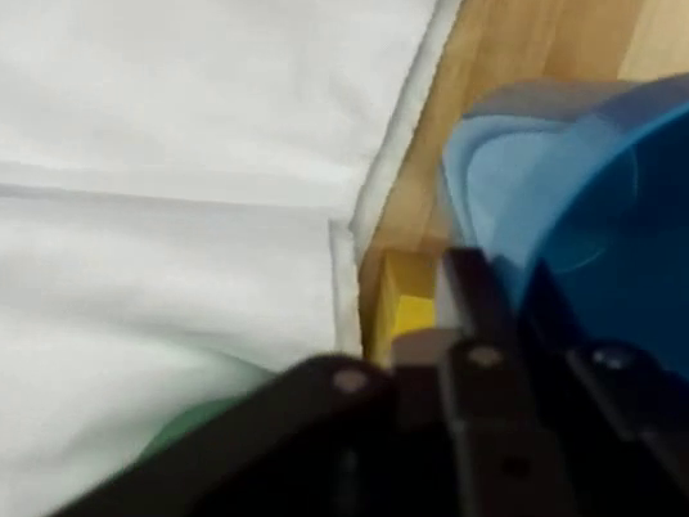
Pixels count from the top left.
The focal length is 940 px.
Guess how far the spot at x=1, y=251 is from the lens.
[1] 583 millimeters [2] 332 millimeters [3] 189 millimeters [4] 107 millimeters
[2] 332 millimeters

Guess how far the spot at x=220, y=124 is from the lens.
[1] 173 millimeters [2] 327 millimeters [3] 615 millimeters [4] 1158 millimeters
[2] 327 millimeters

Guess how far the spot at x=1, y=382 is from the lens.
[1] 734 millimeters [2] 348 millimeters [3] 165 millimeters
[2] 348 millimeters

Guess how far the spot at x=208, y=444 is from the lens.
[1] 57 millimeters [2] 108 millimeters
[2] 108 millimeters

